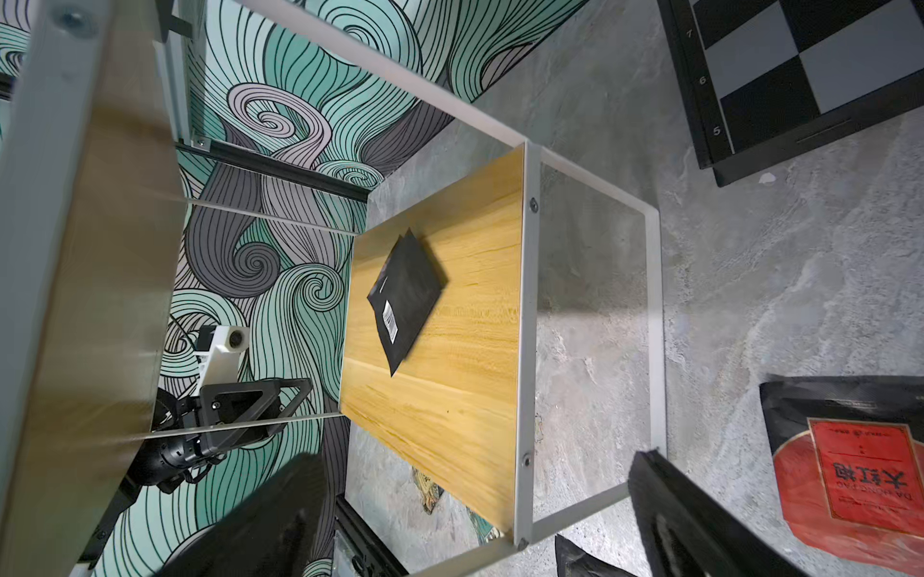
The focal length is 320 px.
the checkered board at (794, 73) side relative to gripper (left/right): right
the barcode lateral side relative to the gripper: left
the checkered board vertical offset from gripper line, gripper frame: 10.7 cm up
the checkered board ahead of fingertips along the approach axis: 15.9 cm
